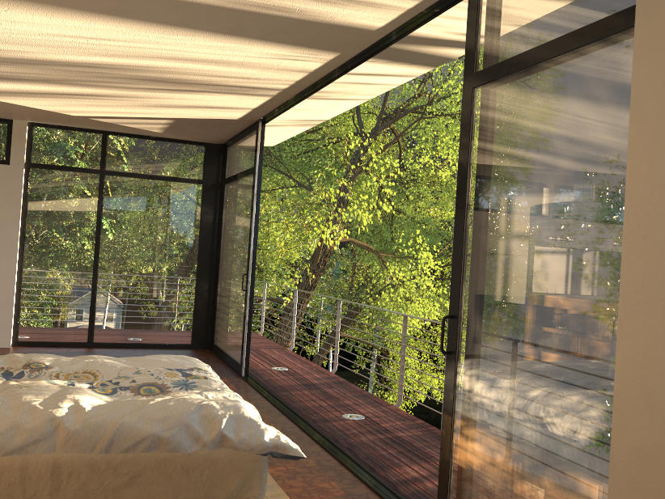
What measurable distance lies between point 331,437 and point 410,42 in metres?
2.60

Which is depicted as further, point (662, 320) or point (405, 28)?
point (405, 28)

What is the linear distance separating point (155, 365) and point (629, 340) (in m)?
2.56

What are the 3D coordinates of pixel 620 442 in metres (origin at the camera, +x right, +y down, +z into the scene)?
(0.84, 0.56, 2.05)

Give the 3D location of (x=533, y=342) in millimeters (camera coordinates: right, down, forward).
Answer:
(718, 333, 2533)

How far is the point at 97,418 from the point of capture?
2646 millimetres

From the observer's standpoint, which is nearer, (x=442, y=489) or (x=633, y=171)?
(x=633, y=171)

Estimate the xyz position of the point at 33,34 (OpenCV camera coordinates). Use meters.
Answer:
(-1.45, -1.04, 3.52)

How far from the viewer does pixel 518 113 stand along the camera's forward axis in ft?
8.92

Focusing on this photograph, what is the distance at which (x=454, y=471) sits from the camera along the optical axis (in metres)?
3.00

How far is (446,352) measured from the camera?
3.08 meters

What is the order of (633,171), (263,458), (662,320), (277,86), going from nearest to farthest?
(662,320) → (633,171) → (263,458) → (277,86)

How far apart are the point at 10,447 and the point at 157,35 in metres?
2.14

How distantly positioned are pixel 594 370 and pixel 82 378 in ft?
7.64

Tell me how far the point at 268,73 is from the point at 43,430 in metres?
2.95

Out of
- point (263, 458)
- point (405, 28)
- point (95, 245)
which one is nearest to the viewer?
point (263, 458)

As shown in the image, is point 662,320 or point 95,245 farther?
point 95,245

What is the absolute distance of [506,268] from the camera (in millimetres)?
2729

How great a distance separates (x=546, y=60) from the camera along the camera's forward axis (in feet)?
8.42

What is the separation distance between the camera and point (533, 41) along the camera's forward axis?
265cm

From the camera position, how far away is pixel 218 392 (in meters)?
3.13

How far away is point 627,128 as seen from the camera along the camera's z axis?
215cm

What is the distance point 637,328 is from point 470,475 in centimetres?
115
